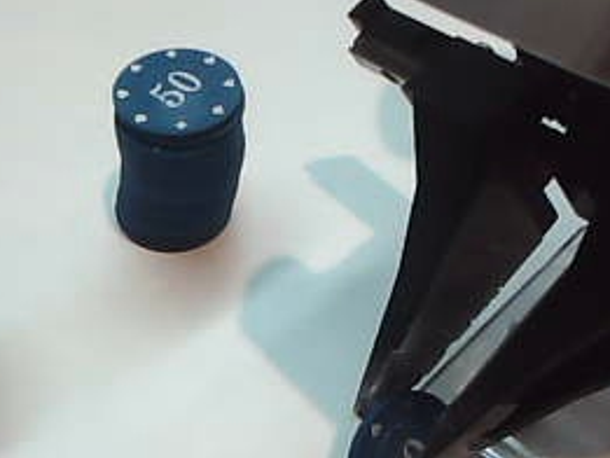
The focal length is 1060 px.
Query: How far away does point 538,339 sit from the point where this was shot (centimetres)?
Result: 23.3
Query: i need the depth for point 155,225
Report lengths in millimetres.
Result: 326
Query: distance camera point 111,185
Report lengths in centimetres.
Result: 35.3
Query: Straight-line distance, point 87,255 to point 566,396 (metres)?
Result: 0.156
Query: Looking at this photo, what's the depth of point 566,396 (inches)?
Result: 9.8
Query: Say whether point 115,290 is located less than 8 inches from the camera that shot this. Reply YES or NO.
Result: NO
